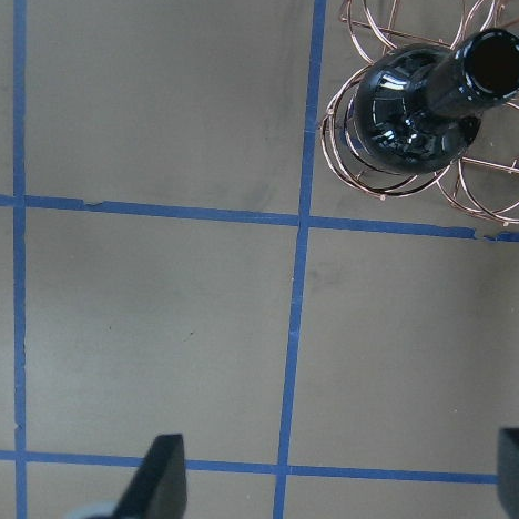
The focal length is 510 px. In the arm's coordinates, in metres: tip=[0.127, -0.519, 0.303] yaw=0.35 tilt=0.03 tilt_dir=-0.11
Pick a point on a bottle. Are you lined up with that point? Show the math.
Bottle: at (421, 100)
Going straight down, the gripper lands at: (303, 281)
Gap right in the picture ≈ 0.052 m
Gap up in the picture ≈ 0.122 m
Picture right, in the arm's axes = (cos(yaw), sin(yaw)) = (cos(0.35), sin(0.35)) = (0.939, 0.343)
Picture up, in the arm's axes = (-sin(yaw), cos(yaw)) = (-0.343, 0.939)
Move = gap right × picture right + gap up × picture up = 0.052 × (0.939, 0.343) + 0.122 × (-0.343, 0.939) = (0.007, 0.132) m
Goal = tip + move = (0.127, -0.519) + (0.007, 0.132) = (0.134, -0.387) m
Length of the move = √(0.007² + 0.132²) = 0.132 m
Lined up (within 0.02 m)? 0.132 ≥ 0.02, so no
